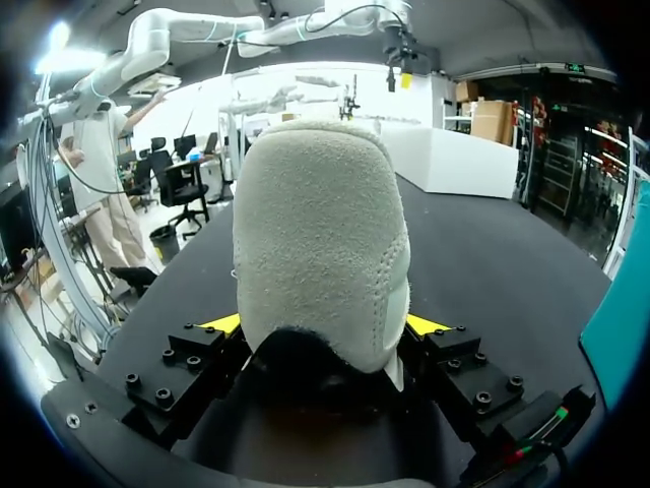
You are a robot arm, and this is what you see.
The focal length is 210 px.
more remote of the spot at pixel 219,252 and the spot at pixel 166,160 - the spot at pixel 166,160
more remote of the spot at pixel 404,156 and the spot at pixel 185,283 - the spot at pixel 404,156
more remote of the spot at pixel 148,241 and the spot at pixel 339,176 - the spot at pixel 148,241
viewer distance to the spot at pixel 230,171 - 2015 mm
measured distance the spot at pixel 185,283 to the spot at pixel 404,156 - 549 mm
